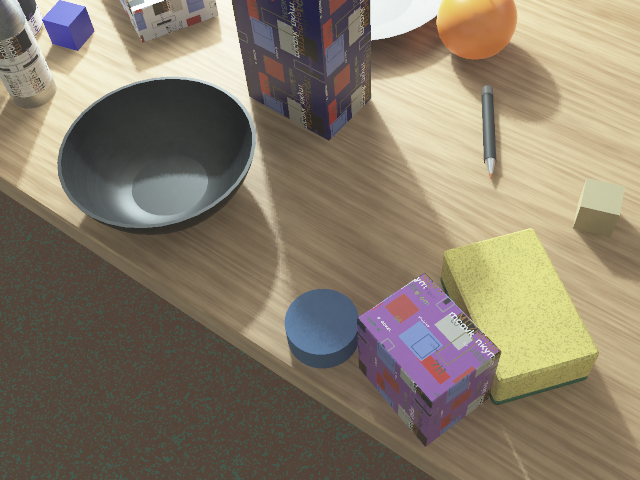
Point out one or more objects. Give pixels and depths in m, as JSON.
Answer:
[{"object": "block", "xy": [68, 25], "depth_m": 0.773}, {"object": "cube", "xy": [599, 207], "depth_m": 0.616}]

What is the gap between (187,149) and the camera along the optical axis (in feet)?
2.322

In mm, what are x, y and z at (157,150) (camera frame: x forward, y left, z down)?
(709, 145, -80)

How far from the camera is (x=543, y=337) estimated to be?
544 millimetres

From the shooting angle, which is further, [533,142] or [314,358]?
[533,142]

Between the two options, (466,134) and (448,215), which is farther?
(466,134)

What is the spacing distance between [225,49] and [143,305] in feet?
2.610

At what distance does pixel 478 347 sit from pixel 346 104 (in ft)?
0.933

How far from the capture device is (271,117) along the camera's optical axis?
2.399 ft

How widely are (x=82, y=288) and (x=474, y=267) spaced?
1091mm

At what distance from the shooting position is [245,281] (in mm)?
632

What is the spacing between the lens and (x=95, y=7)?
2.742 feet

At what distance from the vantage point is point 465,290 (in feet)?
1.865

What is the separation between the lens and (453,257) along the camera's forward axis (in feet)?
1.919

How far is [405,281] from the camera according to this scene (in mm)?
623

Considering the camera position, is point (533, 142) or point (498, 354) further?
point (533, 142)

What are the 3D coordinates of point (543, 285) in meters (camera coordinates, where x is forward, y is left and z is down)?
(0.567, -0.160, 0.033)

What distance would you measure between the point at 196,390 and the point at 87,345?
0.228 metres
